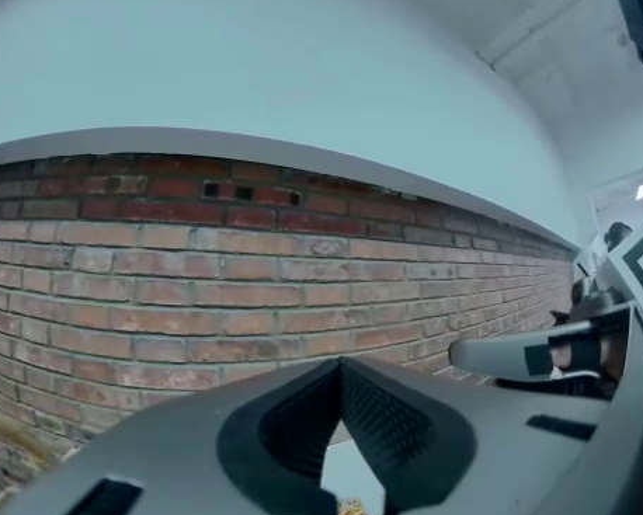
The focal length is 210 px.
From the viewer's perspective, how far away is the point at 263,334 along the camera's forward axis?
1.444 feet

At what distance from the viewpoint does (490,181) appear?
2.000 ft

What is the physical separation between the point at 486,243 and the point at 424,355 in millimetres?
576

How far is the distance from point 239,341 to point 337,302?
24.0cm

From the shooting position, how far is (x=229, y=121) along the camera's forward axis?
336mm

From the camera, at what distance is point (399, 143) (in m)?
0.466

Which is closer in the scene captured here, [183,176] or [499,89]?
[183,176]

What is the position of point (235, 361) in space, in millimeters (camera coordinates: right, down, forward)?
(-184, 219, 412)

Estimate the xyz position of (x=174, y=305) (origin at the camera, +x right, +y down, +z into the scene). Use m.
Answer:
(-0.302, 0.098, 0.390)

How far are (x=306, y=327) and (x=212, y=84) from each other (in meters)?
0.556

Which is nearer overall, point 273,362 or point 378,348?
point 273,362

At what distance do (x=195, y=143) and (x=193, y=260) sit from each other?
0.236 metres

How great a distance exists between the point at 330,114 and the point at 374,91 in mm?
186

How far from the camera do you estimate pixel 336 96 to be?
42.3cm

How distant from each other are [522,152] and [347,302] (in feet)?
4.378

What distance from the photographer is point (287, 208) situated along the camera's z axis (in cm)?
50.0

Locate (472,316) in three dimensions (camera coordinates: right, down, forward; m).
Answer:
(0.564, 0.226, 0.674)

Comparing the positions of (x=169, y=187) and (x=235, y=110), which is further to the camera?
(x=169, y=187)

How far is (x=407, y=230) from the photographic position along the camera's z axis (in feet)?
2.017

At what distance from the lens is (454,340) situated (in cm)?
62.4

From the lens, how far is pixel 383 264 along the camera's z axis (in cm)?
56.8

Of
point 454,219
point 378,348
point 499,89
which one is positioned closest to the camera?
point 378,348

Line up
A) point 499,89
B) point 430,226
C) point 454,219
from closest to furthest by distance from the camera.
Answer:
point 430,226
point 454,219
point 499,89
